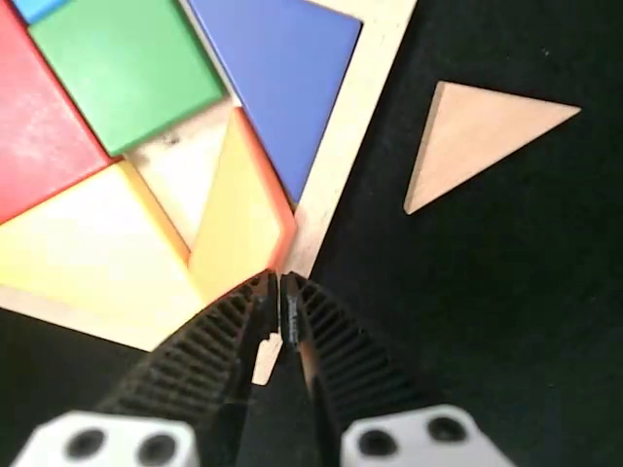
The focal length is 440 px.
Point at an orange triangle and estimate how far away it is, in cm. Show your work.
Location: (238, 219)
Edge pixels: (206, 200), (294, 226)
Size in the image = √((294 − 206)² + (226 − 200)²) = 92 px
Actual size ≈ 2.7 cm
Distance = focal length × actual size / size in the image = 440 × 2.7 / 92 = 12.9 cm
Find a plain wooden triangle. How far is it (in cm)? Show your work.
Location: (467, 136)
Edge pixels: (445, 81), (494, 162)
Size in the image = √((494 − 445)² + (162 − 81)²) = 95 px
Actual size ≈ 2.5 cm
Distance = focal length × actual size / size in the image = 440 × 2.5 / 95 = 11.6 cm
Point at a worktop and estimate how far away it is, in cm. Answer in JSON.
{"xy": [487, 322], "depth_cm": 13.9}
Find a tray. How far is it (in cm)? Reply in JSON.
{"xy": [336, 186], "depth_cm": 12.4}
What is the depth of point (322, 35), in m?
0.110
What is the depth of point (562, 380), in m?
0.145
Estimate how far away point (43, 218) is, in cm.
12.9
